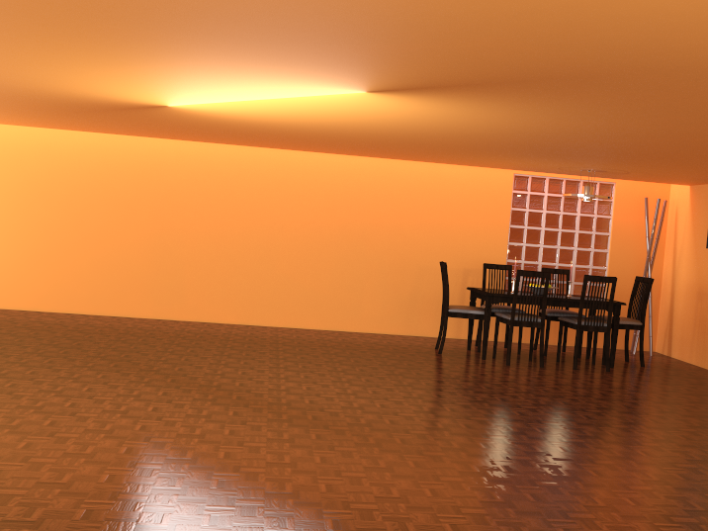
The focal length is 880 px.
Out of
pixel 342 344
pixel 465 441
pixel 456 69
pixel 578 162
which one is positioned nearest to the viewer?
pixel 456 69

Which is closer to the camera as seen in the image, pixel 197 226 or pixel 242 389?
pixel 242 389

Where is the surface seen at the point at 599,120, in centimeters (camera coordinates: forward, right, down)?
(468, 132, -78)

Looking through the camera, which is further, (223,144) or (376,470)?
(223,144)

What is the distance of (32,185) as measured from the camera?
332 inches

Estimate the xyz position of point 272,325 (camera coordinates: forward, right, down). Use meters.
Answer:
(8.69, -0.81, 0.60)

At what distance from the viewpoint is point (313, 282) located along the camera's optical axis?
871 cm

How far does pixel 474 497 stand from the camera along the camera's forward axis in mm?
3473

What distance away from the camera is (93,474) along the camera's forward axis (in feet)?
11.2

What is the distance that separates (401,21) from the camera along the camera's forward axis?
2.86m

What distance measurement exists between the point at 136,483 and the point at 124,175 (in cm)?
559

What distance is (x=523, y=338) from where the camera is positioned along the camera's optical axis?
894 centimetres

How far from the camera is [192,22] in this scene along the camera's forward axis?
124 inches

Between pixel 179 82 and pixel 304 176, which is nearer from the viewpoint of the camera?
pixel 179 82

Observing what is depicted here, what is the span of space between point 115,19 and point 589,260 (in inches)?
264

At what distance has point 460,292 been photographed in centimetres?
885

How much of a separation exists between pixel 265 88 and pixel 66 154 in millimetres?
4506

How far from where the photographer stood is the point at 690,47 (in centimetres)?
289

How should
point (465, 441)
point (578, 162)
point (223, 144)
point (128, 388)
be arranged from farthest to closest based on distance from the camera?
point (223, 144) > point (578, 162) > point (128, 388) > point (465, 441)

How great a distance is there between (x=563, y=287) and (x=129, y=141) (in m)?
4.41

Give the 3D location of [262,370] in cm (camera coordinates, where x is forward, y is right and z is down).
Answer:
(610, -63, 73)

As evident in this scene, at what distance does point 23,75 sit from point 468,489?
3.23m

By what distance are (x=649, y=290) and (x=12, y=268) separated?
5.94m
